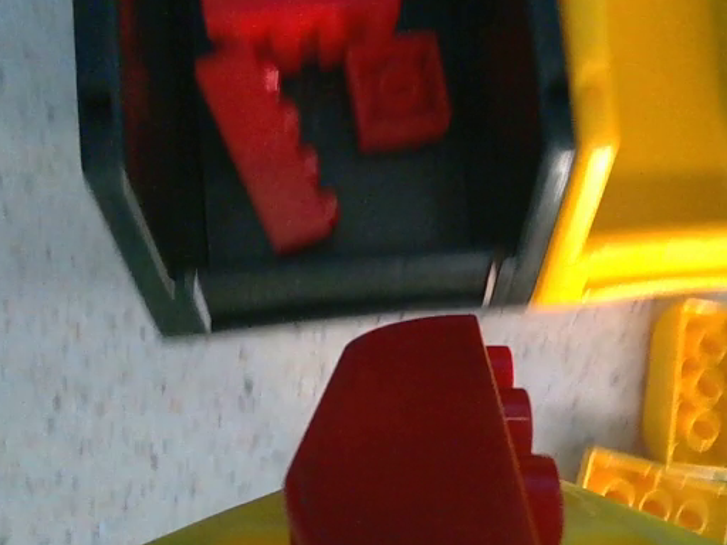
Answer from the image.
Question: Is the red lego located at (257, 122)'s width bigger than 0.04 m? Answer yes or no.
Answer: No.

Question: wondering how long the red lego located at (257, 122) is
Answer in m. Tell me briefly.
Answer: In real life, the red lego located at (257, 122) is about 0.067 m long.

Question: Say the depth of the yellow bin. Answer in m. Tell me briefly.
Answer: The estimated depth of the yellow bin from the camera is 0.238 m.

